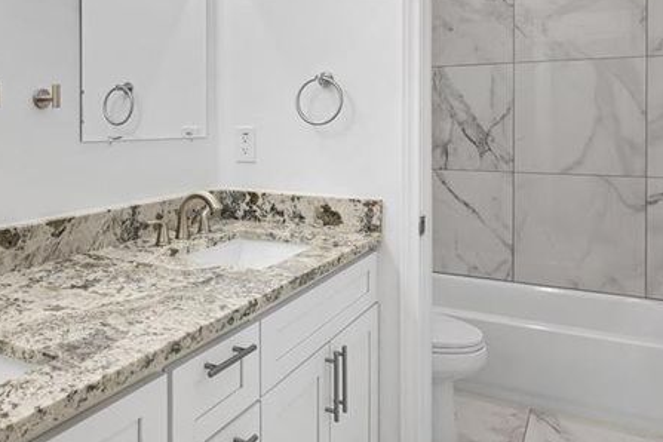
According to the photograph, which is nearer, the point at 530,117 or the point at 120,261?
the point at 120,261

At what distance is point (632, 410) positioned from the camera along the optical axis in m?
2.74

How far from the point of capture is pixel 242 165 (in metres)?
2.16

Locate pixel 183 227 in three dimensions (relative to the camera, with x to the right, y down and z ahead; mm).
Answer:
(-453, 18, 1824)

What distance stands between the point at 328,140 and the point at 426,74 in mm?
366

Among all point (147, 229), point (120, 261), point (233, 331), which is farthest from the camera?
point (147, 229)

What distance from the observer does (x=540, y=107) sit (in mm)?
3227

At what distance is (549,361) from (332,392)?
146cm

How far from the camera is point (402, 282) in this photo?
1986 mm

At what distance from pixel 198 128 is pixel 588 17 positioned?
6.79ft

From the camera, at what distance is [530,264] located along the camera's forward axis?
10.9ft

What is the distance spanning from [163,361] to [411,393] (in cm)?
118

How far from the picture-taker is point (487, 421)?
2.75 metres

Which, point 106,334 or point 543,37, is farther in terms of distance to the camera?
point 543,37

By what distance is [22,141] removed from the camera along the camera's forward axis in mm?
1395

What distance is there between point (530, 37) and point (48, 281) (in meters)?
2.68

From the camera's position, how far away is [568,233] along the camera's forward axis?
3.27 m

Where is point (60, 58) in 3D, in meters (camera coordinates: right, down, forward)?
(-0.71, -0.42, 1.48)

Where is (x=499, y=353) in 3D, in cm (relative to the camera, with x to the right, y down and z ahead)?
(70, 56, 295)

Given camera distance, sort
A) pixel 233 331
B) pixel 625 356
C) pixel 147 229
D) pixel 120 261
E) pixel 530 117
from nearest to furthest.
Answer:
1. pixel 233 331
2. pixel 120 261
3. pixel 147 229
4. pixel 625 356
5. pixel 530 117

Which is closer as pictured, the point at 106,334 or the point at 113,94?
the point at 106,334

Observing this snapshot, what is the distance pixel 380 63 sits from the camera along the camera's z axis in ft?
6.22

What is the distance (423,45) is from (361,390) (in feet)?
3.41
